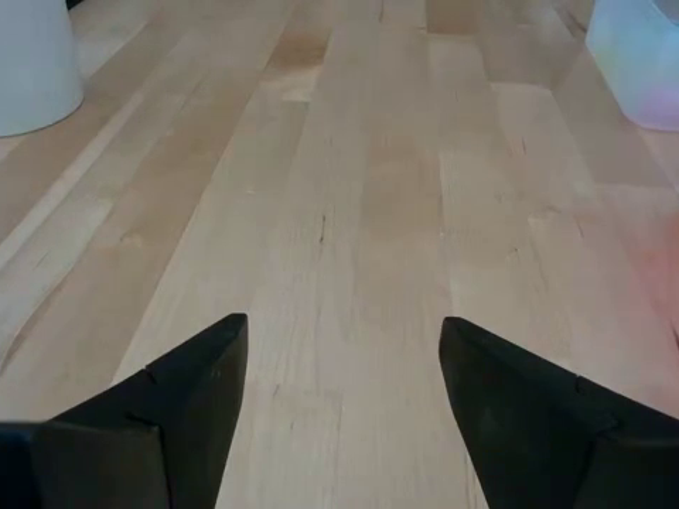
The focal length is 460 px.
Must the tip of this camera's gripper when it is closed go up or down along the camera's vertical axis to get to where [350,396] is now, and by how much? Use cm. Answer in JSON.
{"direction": "down", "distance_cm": 3.7}

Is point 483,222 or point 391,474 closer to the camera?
point 391,474

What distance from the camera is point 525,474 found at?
0.239 ft

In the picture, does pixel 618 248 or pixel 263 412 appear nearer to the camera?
pixel 263 412

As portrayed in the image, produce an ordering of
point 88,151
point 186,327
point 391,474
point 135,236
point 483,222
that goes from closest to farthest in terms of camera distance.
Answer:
point 391,474 < point 186,327 < point 135,236 < point 483,222 < point 88,151

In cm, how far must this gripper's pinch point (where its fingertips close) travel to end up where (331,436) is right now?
7.9

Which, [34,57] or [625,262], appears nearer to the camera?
[625,262]

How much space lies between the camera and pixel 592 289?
0.23m

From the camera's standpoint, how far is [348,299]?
0.22 meters

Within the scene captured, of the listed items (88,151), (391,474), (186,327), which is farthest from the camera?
(88,151)

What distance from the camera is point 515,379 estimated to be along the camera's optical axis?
75 millimetres

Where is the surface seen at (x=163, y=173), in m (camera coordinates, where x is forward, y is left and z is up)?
(0.281, 0.111, 0.051)

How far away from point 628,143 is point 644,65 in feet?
0.17

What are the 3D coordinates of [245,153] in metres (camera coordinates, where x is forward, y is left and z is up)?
(0.301, 0.063, 0.067)

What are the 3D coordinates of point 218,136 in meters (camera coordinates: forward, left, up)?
(0.315, 0.085, 0.082)

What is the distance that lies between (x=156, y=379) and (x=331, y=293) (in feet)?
0.50

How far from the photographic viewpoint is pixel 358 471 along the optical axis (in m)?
0.16

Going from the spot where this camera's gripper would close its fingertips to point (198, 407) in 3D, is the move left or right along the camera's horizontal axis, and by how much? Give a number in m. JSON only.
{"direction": "left", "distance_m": 0.024}

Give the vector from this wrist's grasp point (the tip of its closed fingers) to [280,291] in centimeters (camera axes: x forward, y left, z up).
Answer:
(11.0, 3.1, 0.2)

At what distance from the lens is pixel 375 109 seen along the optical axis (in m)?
0.35

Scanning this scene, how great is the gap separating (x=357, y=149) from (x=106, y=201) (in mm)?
162

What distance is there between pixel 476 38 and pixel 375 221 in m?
0.30

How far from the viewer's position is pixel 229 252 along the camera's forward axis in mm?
236

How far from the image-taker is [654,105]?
0.33 metres

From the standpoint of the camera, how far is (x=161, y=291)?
0.21 meters

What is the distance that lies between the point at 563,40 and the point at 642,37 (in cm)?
15.3
